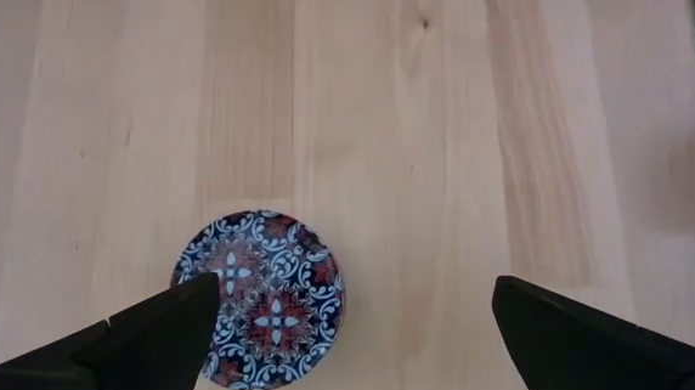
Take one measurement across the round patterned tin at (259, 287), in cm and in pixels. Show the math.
Real span ≈ 6.1 cm
Opposite edges: (233, 213), (293, 381)
Apparent span = √((293 − 233)² + (381 − 213)²) = 178 px
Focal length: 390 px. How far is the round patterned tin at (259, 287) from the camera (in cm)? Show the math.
Depth = focal length × real span / apparent span = 390 × 6.1 / 178 = 13.4 cm
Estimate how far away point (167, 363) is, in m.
0.079
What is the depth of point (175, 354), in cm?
8.2
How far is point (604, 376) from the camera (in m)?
0.070
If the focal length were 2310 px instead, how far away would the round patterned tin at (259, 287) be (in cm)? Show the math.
Depth = focal length × real span / apparent span = 2310 × 6.1 / 178 = 79.2 cm
